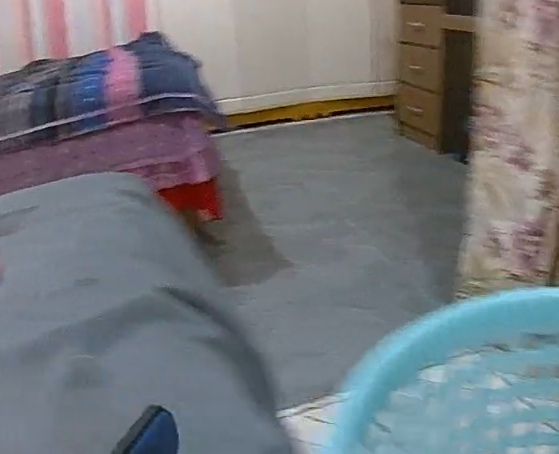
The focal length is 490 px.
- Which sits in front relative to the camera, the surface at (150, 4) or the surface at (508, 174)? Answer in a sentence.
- The closer one is the surface at (508, 174).
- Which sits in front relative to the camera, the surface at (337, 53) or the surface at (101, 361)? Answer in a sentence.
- The closer one is the surface at (101, 361).
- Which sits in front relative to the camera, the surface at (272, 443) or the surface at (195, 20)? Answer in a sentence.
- The closer one is the surface at (272, 443).
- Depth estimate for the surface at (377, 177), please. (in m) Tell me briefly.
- Looks like 1.87 m.
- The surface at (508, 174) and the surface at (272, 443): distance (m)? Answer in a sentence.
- The distance is about 0.65 m.
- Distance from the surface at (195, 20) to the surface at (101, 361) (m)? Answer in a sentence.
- They're about 2.45 m apart.
